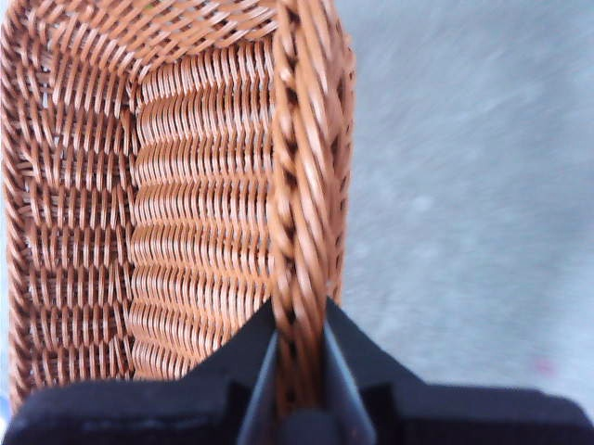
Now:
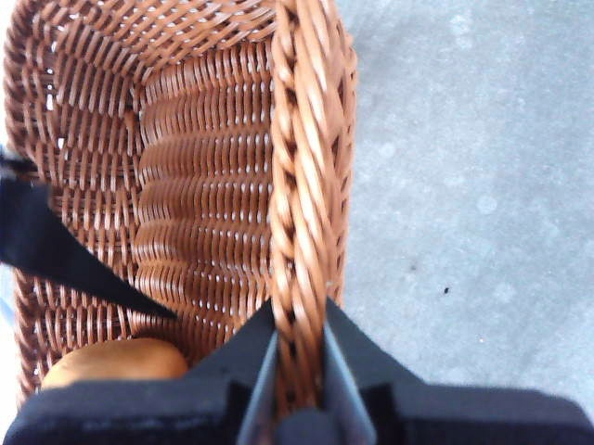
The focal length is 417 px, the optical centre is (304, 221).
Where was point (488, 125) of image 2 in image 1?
hidden
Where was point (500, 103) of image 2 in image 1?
hidden
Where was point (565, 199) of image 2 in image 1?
[397, 170]
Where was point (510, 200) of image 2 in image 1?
[358, 176]
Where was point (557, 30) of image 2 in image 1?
[378, 38]
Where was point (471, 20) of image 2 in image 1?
hidden
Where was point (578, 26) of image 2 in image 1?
[393, 33]
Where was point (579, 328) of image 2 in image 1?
[418, 269]
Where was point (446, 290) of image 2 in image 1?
hidden
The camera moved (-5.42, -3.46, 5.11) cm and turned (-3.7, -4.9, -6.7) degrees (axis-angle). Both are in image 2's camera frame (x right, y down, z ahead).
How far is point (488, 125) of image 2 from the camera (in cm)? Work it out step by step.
In image 1: hidden, so can't triangulate
Estimated depth: about 26.8 cm
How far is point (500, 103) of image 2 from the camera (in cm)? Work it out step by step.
In image 1: hidden, so can't triangulate
Estimated depth: about 26.7 cm
